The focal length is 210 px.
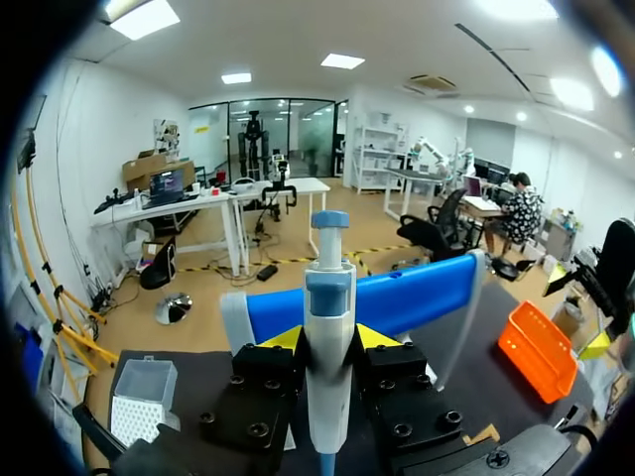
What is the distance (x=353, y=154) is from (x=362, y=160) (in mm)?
386

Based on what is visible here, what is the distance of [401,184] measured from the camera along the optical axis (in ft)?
15.291

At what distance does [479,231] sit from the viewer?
1.994 metres

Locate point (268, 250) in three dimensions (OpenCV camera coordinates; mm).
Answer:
(-642, 24, 2224)

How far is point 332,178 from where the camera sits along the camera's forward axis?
556.3 centimetres

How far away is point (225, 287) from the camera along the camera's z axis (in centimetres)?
166.5

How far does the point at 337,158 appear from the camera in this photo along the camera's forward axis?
17.601 ft

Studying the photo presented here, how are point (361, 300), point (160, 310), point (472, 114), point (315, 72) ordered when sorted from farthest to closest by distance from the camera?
point (472, 114) → point (315, 72) → point (160, 310) → point (361, 300)

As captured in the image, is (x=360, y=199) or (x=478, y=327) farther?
(x=360, y=199)

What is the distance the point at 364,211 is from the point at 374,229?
68.1 centimetres

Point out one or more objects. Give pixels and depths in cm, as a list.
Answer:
- blue stand bar (397, 297): 18.7 cm

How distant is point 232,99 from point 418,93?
4469mm

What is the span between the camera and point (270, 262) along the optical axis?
202.6cm

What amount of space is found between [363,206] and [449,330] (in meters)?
3.341

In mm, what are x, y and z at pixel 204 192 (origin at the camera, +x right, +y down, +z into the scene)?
(-995, -449, 1459)

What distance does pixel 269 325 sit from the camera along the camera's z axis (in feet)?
0.507

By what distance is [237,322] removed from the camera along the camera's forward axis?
5.40 inches

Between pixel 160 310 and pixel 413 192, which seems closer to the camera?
pixel 160 310
